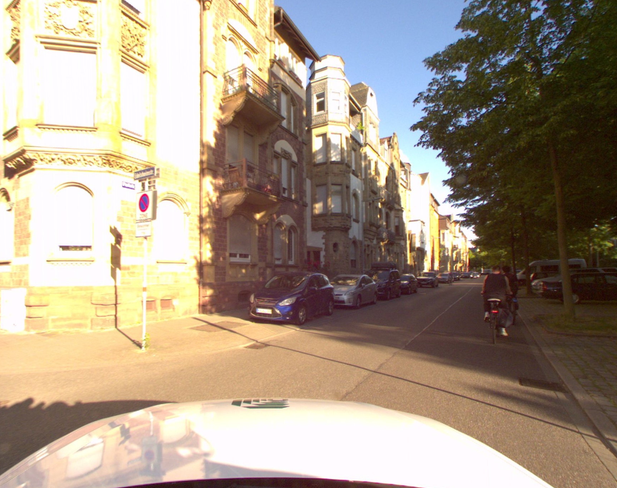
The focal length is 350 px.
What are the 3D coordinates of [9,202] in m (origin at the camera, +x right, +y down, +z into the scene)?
(-8.56, -1.20, 8.80)

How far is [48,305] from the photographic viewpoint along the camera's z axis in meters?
8.02

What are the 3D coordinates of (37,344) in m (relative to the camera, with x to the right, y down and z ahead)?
(-5.89, 2.13, 6.60)

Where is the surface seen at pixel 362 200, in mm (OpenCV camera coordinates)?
(4145, -3477, 29544)

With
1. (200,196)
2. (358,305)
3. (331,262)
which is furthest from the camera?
(331,262)

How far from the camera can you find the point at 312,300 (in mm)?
11548

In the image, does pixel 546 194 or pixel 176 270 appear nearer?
pixel 176 270

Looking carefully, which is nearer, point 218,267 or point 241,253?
point 218,267

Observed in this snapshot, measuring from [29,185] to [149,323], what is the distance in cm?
491

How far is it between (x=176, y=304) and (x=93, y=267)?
293 centimetres

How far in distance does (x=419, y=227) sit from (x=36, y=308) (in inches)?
1935

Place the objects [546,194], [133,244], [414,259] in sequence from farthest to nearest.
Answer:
[414,259] > [546,194] > [133,244]

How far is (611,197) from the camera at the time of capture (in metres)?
12.0

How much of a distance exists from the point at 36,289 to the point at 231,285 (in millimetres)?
6487

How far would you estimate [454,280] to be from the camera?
1773 inches

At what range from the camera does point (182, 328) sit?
9024mm

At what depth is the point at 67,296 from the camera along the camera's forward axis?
26.8 ft

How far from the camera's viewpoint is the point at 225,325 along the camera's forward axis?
32.4 feet

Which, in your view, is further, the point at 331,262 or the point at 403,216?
the point at 403,216

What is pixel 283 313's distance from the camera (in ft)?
33.3

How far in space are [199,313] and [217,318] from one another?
3.18 feet

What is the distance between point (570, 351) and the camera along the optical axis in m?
7.86

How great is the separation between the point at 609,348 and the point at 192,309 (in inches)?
421
